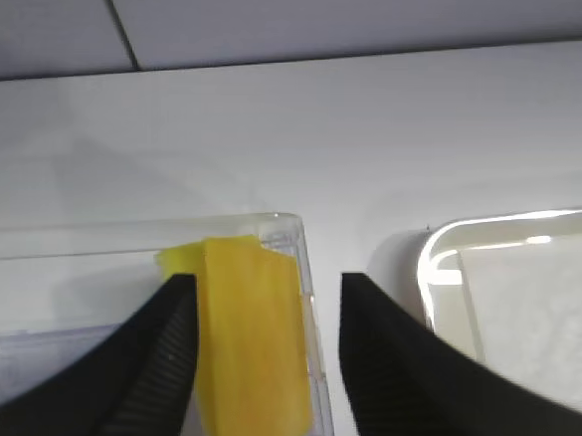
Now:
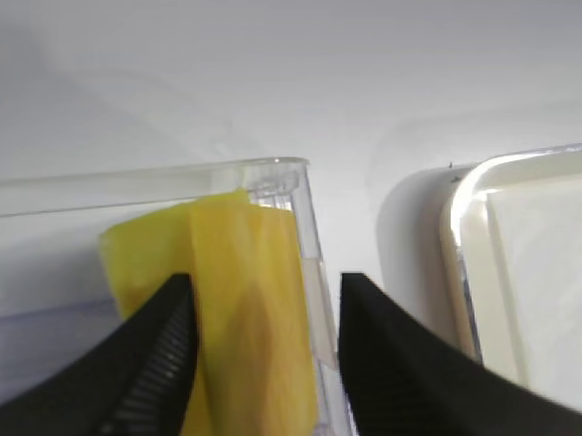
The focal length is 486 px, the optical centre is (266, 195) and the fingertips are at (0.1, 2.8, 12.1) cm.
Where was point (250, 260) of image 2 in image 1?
[254, 288]
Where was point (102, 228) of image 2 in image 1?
[152, 265]
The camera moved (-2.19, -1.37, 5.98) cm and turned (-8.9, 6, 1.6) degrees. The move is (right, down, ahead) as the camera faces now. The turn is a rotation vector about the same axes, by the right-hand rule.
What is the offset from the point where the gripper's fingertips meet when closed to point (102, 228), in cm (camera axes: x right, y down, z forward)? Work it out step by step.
Same point in image 1: (152, 265)
Lens distortion: small
Without the rotation = (152, 265) rotated by (8.9, -6, -1.6) degrees = (99, 194)
Disparity in y = 194 - 228 = -34 px
Pixels from centre = 194 - 195 = -1 px
Depth = (focal length * move down - pixels from centre * move ahead) / disparity = (486 * (-1.37) - (-1) * 5.98) / (-34) = (-665.82 - (-5.98)) / (-34) = -659.84 / (-34) = 19.4 cm
Right of the camera = (x - centre x) * depth / focal length = (102 - 266) * 19.4 / 486 = -6.5 cm
Down from the camera = (y - centre y) * depth / focal length = (228 - 195) * 19.4 / 486 = 1.3 cm
From the fingertips = (right, down, depth) - fingertips = (-6.5, 1.3, 19.4) - (0.1, 2.8, 12.1) = (-6.6, -1.5, 7.3) cm
Between the fingers? no
